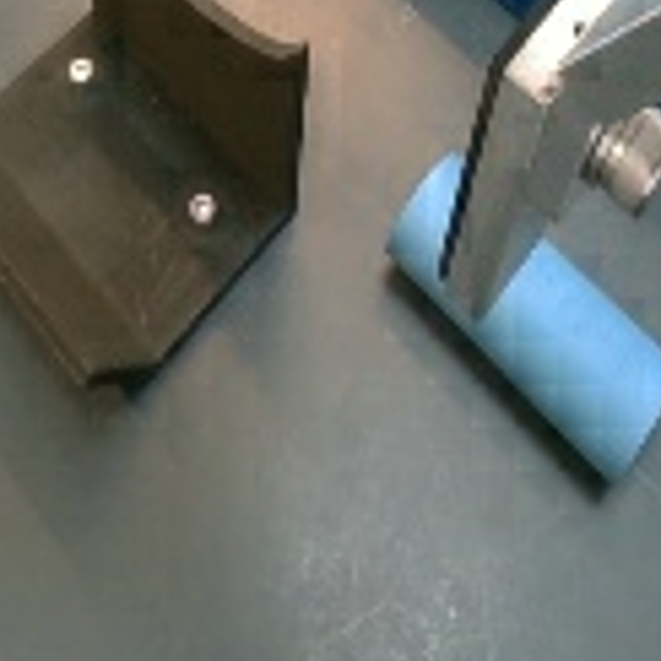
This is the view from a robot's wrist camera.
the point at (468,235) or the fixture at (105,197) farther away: fixture at (105,197)
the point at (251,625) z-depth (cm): 28.3
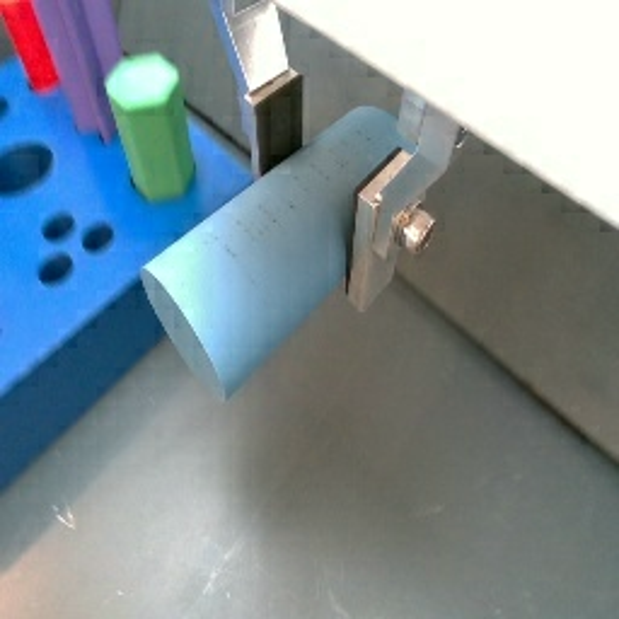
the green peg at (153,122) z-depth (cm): 21.2
